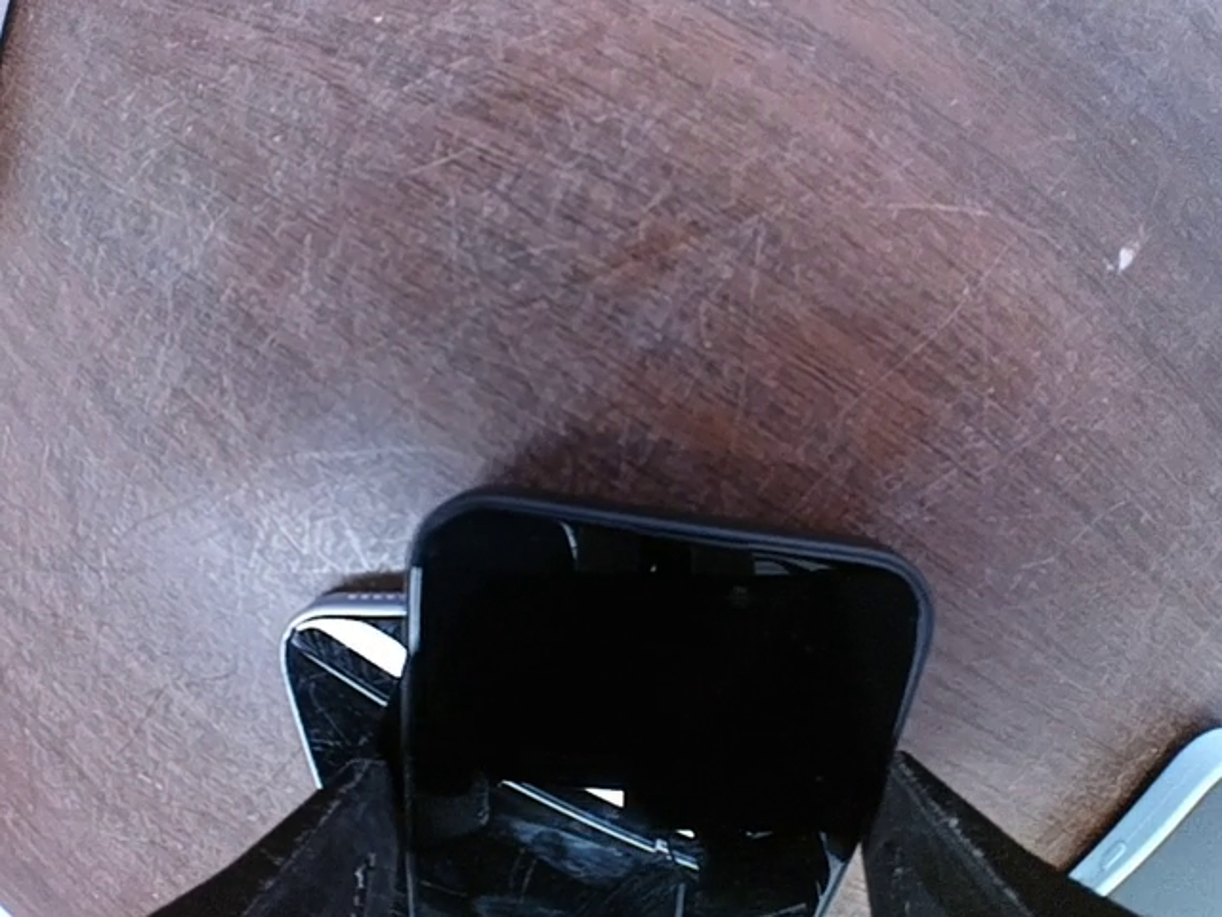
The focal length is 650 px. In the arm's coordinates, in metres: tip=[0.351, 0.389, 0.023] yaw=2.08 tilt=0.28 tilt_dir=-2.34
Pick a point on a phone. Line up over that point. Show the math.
Phone: pixel (655, 705)
Where the gripper would land: (630, 801)
Offset right in the image: about 0.005 m
Offset up in the image: about 0.020 m
Image right, in the arm's axes = (cos(yaw), sin(yaw)) = (cos(2.08), sin(2.08)) = (-0.487, 0.873)
Image up, in the arm's axes = (-sin(yaw), cos(yaw)) = (-0.873, -0.487)
Move = offset right * image right + offset up * image up = 0.005 * (-0.487, 0.873) + 0.020 * (-0.873, -0.487) = (-0.020, -0.005) m
New position = tip + move = (0.351, 0.389) + (-0.020, -0.005) = (0.331, 0.384) m
Distance to move = sqrt((-0.020)^2 + (-0.005)^2) = 0.021 m
Lined up to begin with (within 0.02 m)? 0.021 >= 0.02, so no
